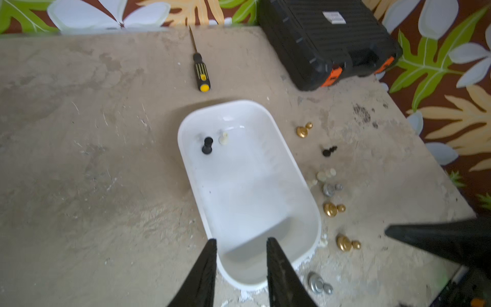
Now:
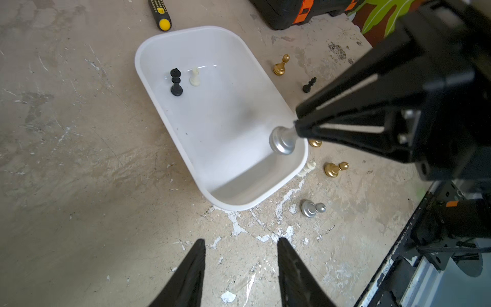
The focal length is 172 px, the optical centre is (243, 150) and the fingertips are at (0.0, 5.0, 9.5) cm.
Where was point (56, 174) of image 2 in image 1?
[100, 221]
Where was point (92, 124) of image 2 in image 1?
[134, 177]
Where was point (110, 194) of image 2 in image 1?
[139, 244]
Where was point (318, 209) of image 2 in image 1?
[325, 290]
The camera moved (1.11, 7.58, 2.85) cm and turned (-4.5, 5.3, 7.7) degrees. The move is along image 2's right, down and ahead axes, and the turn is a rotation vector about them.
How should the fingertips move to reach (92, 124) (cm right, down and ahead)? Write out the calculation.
Same point in image 1: (134, 177)
Lens distortion: small, but non-square pixels can throw off triangulation
Depth by eye ≈ 23.2 cm
Right of the camera ≈ -20.4 cm
Down from the camera ≈ -3.3 cm
From the fingertips = (right, down, depth) - fingertips = (-20.4, -3.3, 23.2) - (0.0, 5.0, 9.5) = (-20.4, -8.3, 13.7) cm
Is that point where the fingertips would close? no
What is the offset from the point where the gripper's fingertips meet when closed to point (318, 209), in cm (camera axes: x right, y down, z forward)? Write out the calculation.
Same point in image 1: (325, 290)
Lens distortion: small, but non-square pixels can throw off triangulation
Depth by eye ≈ 24.9 cm
Right of the camera ≈ 10.9 cm
Down from the camera ≈ 7.9 cm
From the fingertips = (right, down, depth) - fingertips = (10.9, 7.9, 24.9) - (0.0, 5.0, 9.5) = (10.9, 2.9, 15.4) cm
Is that point where the fingertips would close? no
